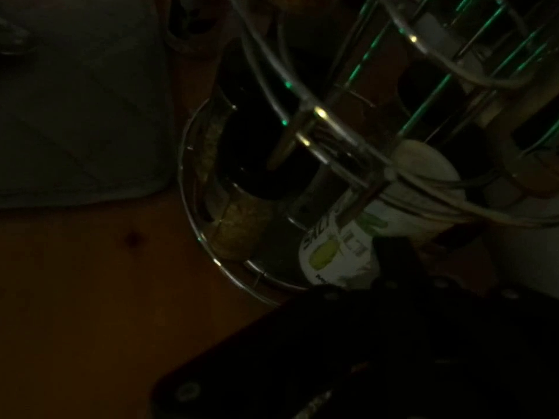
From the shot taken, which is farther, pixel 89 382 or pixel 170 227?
pixel 170 227

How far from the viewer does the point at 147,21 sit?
1.089ft

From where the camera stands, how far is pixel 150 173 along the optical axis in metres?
0.275

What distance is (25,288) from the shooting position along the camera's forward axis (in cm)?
23.1

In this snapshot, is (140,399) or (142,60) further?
(142,60)

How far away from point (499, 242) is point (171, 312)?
0.274m

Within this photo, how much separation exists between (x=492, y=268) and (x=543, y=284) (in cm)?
4.0

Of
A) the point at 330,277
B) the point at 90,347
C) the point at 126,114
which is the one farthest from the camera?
the point at 126,114

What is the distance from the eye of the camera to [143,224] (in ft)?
0.873

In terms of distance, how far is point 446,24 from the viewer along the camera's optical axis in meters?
0.204

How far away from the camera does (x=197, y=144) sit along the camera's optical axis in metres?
0.244

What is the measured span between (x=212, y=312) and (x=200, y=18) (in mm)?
203

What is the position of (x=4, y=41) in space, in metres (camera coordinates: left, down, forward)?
(0.156, -0.097, 0.260)

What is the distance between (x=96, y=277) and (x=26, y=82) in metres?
0.130

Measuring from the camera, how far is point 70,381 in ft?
0.714

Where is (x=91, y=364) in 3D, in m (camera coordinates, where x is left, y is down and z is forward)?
(0.094, 0.078, 0.223)

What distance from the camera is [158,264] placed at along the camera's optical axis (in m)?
0.258
